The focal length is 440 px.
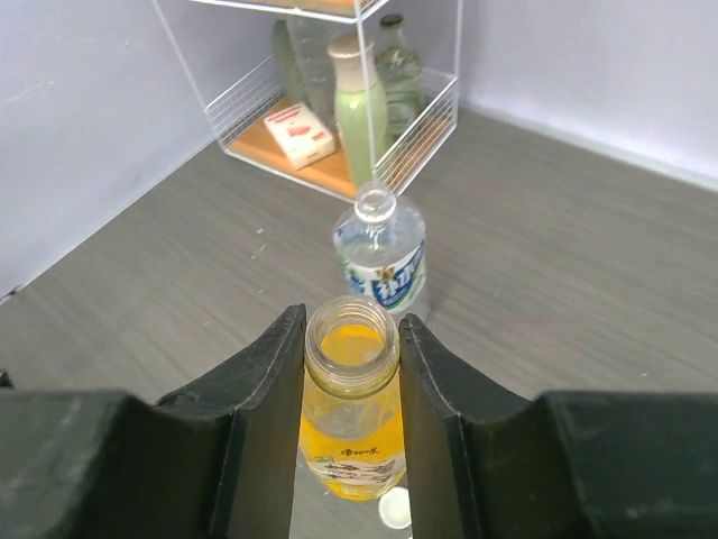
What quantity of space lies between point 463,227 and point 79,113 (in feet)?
1.808

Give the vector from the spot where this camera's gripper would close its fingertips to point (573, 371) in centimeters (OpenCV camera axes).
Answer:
(20.6, 7.9, 26.7)

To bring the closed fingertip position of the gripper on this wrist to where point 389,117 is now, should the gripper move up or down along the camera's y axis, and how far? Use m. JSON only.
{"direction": "up", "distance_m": 0.212}

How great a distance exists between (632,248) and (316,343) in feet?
1.543

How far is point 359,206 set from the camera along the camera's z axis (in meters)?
0.325

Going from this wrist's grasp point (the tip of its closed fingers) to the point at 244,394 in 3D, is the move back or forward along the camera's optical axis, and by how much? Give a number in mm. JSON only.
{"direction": "back", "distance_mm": 71}

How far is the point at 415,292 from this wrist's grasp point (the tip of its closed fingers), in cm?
24.6

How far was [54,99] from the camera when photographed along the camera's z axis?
579 mm

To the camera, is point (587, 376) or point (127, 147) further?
point (127, 147)

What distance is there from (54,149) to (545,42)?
2.221ft

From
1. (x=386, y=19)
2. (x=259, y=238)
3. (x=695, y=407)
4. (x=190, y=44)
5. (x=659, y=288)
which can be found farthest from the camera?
(x=190, y=44)

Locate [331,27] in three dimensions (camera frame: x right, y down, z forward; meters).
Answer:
(-0.034, -0.283, 0.511)

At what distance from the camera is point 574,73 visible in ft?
1.839

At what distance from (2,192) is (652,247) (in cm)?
81.5

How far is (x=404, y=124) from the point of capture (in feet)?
1.876

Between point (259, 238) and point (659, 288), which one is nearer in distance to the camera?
point (659, 288)

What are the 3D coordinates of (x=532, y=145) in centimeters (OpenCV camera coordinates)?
(23.6, -17.0, 60.0)

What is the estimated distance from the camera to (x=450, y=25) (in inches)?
24.57

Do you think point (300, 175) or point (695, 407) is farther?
point (300, 175)

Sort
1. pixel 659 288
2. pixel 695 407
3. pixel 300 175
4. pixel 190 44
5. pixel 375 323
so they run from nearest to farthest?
1. pixel 695 407
2. pixel 375 323
3. pixel 659 288
4. pixel 300 175
5. pixel 190 44

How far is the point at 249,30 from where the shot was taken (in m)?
0.727

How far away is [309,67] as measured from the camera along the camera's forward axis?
0.588 meters

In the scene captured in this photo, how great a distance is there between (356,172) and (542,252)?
0.241 m

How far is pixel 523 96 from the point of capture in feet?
2.077

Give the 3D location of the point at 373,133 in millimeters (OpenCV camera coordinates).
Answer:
(13, -145, 468)

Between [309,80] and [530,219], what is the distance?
0.352 m

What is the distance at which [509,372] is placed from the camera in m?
0.425
